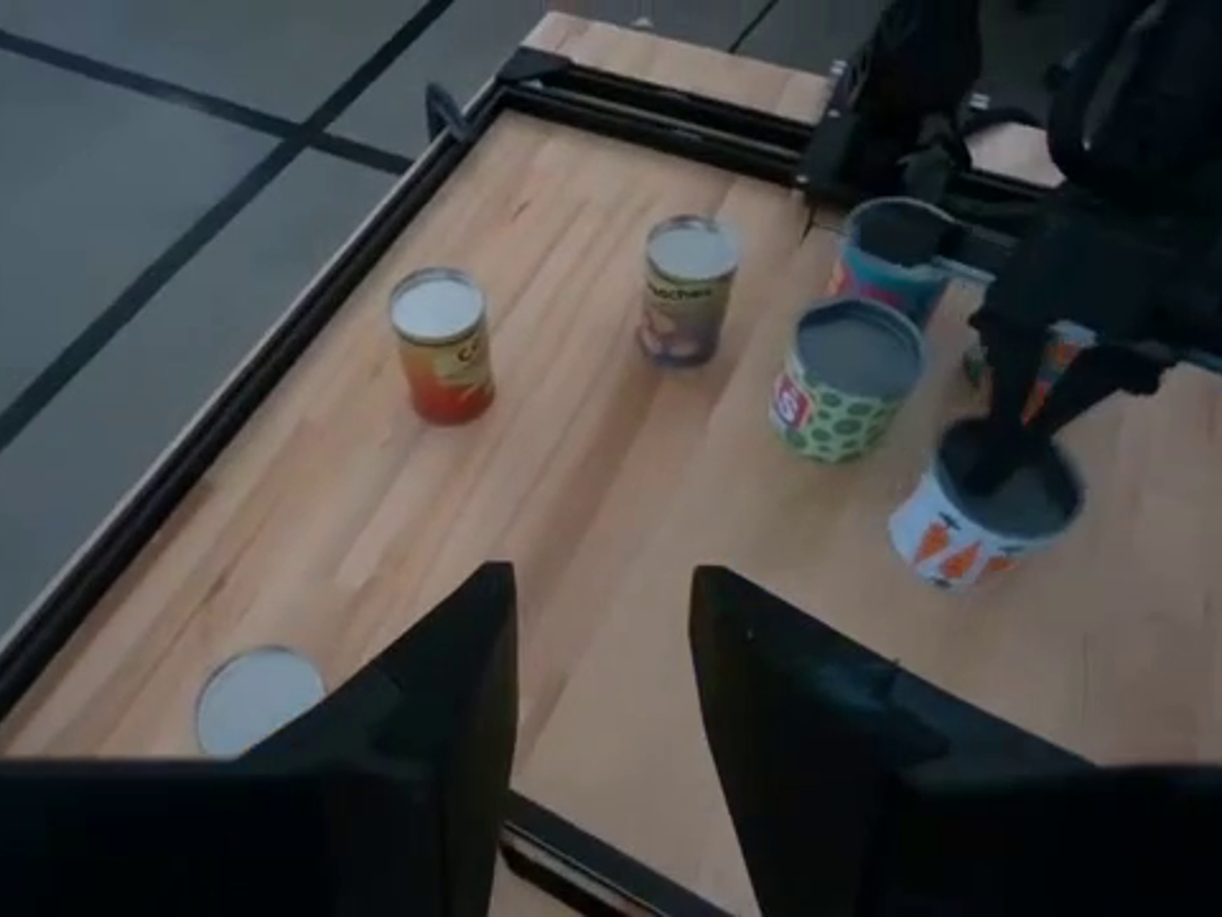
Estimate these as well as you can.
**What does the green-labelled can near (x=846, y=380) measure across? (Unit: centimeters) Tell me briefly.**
Width-wise, the green-labelled can near (x=846, y=380) comes in at 5.9 cm.

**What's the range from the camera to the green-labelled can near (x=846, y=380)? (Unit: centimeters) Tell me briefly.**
The z-distance from the camera to the green-labelled can near (x=846, y=380) is 39.4 cm.

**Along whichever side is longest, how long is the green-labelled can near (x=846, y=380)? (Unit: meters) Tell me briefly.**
The object referred to as the green-labelled can near (x=846, y=380) is roughly 0.083 m long.

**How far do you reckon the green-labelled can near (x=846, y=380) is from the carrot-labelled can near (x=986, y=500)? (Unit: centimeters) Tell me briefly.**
distance from the green-labelled can near (x=846, y=380) to the carrot-labelled can near (x=986, y=500) is roughly 8.2 cm

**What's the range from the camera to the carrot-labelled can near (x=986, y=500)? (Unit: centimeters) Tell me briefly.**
Along the camera's viewing axis, the carrot-labelled can near (x=986, y=500) is 35.6 cm out.

